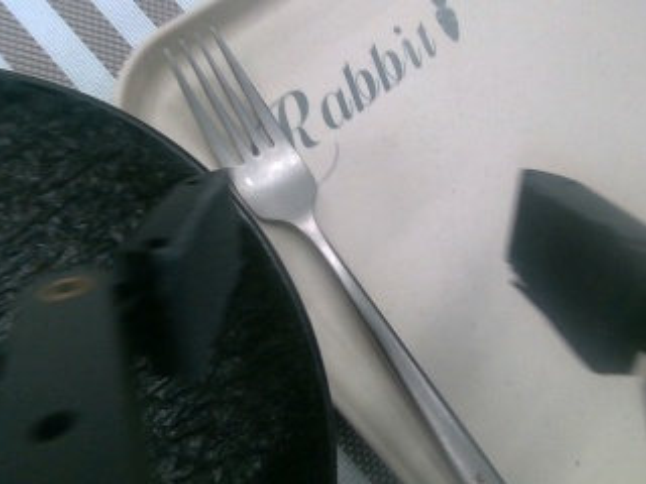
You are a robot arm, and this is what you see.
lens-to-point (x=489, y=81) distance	6.3 inches
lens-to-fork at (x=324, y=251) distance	5.6 inches
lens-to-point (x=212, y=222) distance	3.6 inches
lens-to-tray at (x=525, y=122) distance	6.2 inches
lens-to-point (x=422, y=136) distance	6.0 inches
